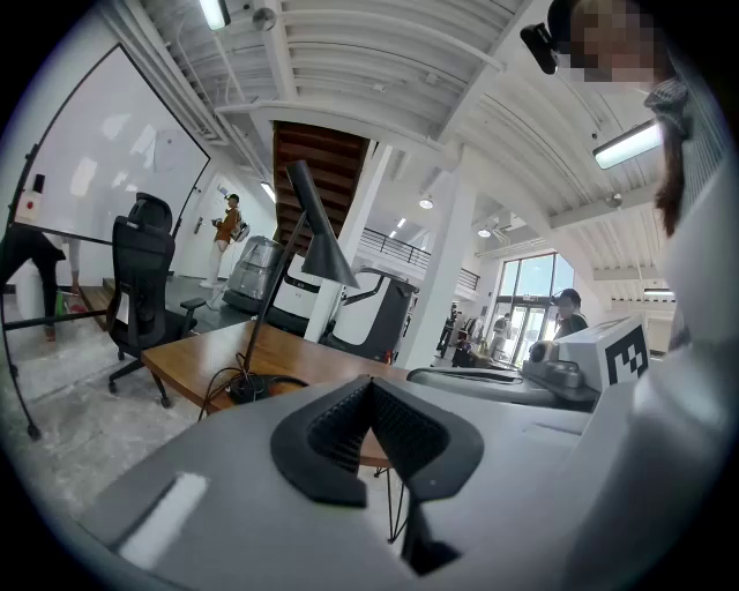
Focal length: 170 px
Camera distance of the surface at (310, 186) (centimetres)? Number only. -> 31.8
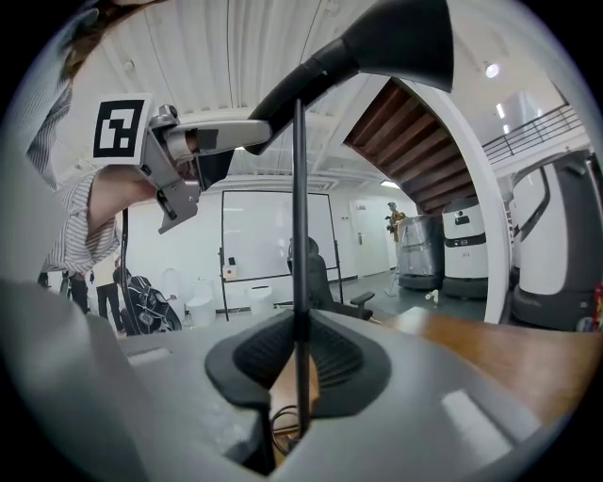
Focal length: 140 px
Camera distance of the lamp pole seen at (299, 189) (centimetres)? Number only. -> 10.2
